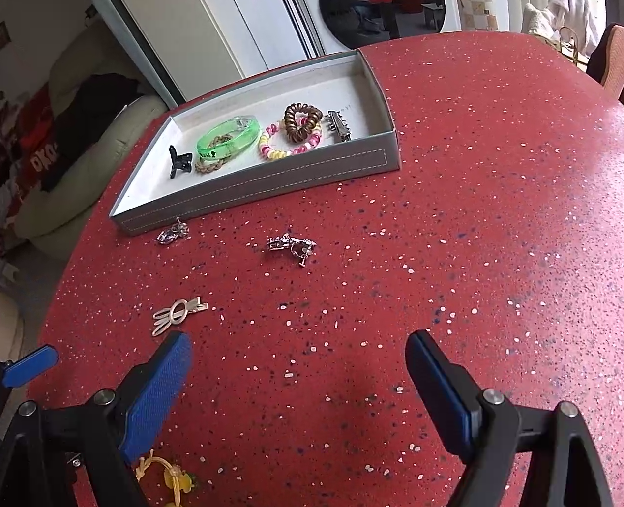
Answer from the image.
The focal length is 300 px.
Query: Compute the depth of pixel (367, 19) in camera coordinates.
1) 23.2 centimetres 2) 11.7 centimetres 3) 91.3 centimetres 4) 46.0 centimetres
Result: 3
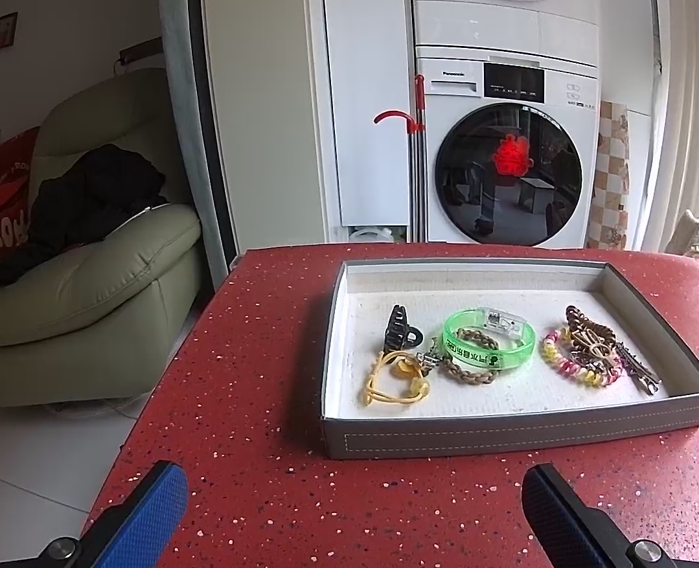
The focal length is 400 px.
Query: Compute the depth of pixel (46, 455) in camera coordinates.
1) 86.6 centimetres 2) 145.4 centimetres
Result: 1
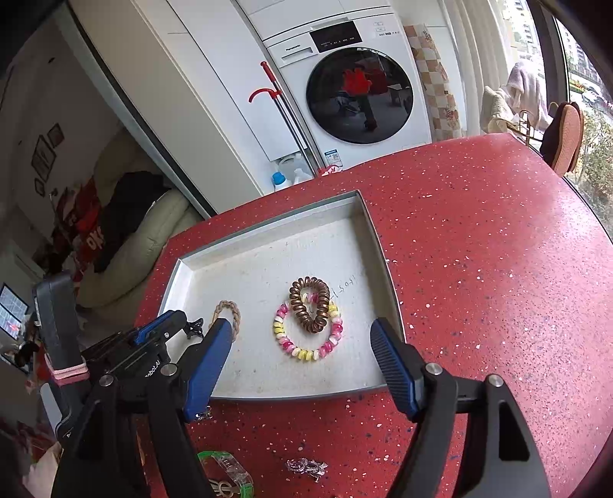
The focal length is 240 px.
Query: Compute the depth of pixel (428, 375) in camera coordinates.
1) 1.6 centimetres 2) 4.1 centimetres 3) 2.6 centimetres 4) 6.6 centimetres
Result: 4
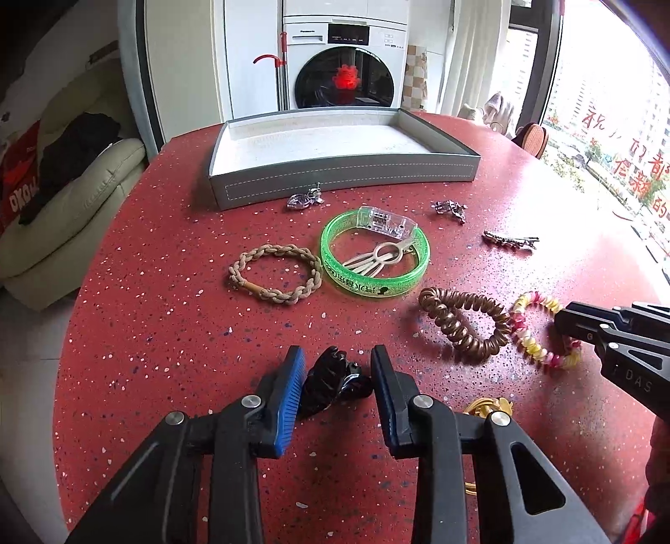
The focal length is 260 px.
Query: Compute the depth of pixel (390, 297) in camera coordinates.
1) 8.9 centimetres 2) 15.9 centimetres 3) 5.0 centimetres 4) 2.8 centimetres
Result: 2
